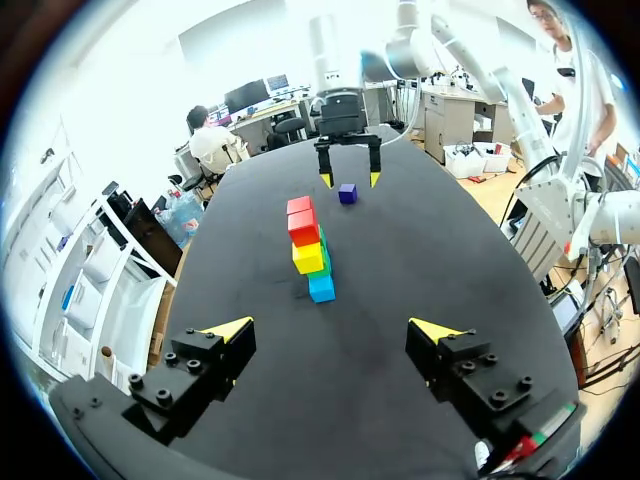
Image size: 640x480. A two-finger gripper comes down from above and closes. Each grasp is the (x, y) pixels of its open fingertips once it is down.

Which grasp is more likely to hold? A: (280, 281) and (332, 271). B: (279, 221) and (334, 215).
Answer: B

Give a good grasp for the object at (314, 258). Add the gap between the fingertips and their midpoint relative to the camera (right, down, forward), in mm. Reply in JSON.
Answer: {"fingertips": [[287, 238], [327, 230]], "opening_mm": 52, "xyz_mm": [-29, -12, 267]}

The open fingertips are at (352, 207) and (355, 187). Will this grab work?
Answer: Yes

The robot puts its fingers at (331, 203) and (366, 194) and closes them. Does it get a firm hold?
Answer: Yes

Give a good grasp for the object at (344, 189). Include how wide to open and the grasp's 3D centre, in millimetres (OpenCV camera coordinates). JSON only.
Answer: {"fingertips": [[337, 196], [360, 197]], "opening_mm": 52, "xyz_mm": [41, -101, 440]}

